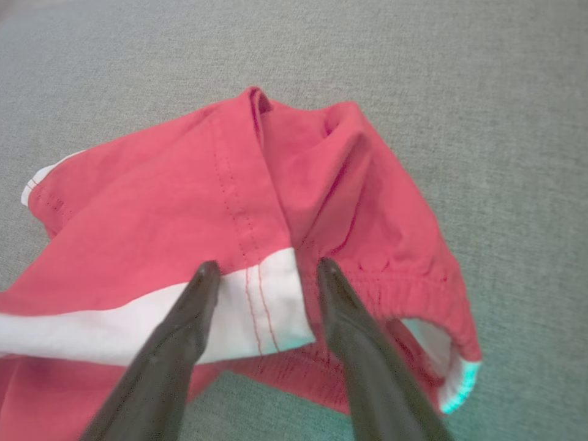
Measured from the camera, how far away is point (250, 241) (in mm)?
113

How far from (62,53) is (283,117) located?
0.921 ft

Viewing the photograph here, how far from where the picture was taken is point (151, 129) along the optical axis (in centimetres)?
17.8

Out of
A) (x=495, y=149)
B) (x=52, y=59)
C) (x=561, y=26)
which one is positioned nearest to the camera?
(x=495, y=149)

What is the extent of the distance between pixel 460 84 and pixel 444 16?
5.7 cm

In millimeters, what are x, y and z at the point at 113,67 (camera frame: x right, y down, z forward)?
(-149, -126, 241)

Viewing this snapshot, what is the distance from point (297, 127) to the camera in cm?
13.9

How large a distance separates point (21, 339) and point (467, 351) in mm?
160

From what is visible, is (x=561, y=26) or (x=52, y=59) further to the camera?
(x=52, y=59)

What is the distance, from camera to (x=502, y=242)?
0.442ft

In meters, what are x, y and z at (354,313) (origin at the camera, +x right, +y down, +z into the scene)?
(0.017, 0.026, 0.085)

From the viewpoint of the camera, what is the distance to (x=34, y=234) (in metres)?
0.189

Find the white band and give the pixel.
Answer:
(55, 334)

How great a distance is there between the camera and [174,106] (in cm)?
20.4

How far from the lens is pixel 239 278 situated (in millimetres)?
109

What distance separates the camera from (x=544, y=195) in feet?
0.457

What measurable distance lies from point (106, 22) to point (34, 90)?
9.5 cm

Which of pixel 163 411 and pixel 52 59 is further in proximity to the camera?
pixel 52 59
